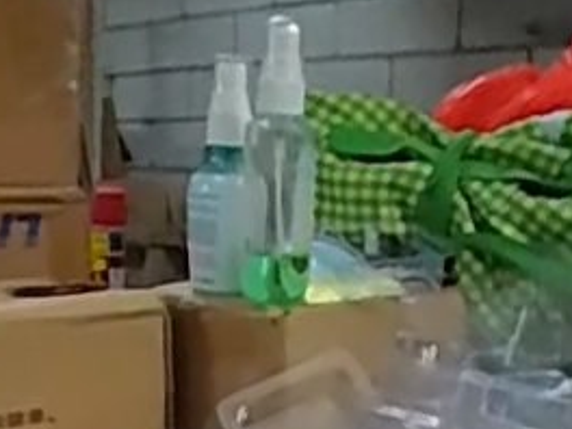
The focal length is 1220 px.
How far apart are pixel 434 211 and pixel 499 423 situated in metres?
0.170

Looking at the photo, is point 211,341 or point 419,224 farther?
point 419,224

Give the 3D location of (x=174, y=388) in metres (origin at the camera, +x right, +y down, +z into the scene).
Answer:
(-0.057, 0.089, 0.619)

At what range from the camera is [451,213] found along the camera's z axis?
686 mm

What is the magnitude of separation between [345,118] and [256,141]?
132 mm

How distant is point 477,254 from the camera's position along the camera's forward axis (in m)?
0.675

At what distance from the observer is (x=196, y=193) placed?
0.642 metres

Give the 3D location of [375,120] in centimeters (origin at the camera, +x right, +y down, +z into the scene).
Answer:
(5.4, -5.7, 73.9)

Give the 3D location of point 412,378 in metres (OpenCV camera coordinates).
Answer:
(0.064, 0.082, 0.606)

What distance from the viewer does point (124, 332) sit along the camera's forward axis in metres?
0.591

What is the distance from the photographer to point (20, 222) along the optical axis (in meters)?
0.786

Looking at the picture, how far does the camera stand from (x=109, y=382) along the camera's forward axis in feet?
1.892

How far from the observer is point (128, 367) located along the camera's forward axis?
58.4 cm

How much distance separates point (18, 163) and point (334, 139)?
28.4 cm

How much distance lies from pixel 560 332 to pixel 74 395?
9.58 inches

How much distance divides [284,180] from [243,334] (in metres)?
0.081

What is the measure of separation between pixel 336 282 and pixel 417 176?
10.4cm

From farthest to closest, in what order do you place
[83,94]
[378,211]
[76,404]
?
[83,94] > [378,211] > [76,404]

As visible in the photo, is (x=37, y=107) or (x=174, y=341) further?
(x=37, y=107)

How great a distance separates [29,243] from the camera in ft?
2.614

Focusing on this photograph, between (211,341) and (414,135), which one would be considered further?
(414,135)

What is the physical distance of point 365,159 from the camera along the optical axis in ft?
2.365

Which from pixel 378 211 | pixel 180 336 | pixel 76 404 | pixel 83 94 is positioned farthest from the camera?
pixel 83 94
